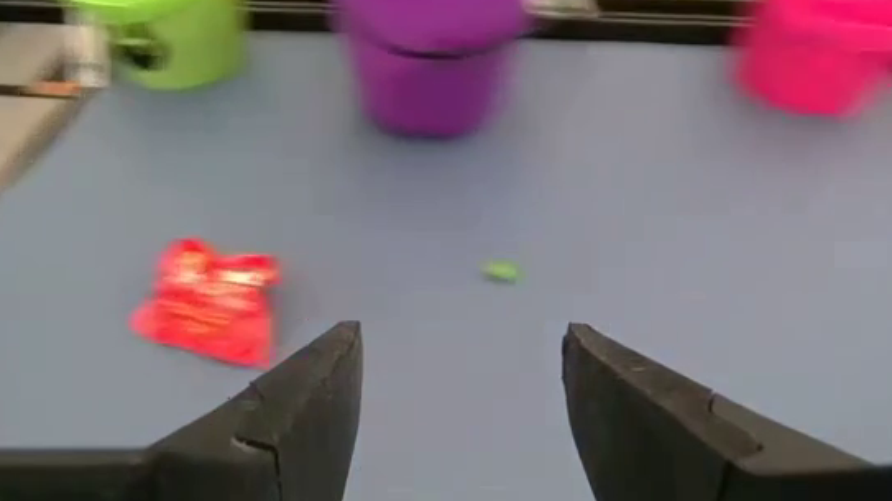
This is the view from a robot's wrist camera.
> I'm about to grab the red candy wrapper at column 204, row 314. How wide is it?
I'd say 6.7 cm.
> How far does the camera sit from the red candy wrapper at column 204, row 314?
Roughly 29.1 cm.
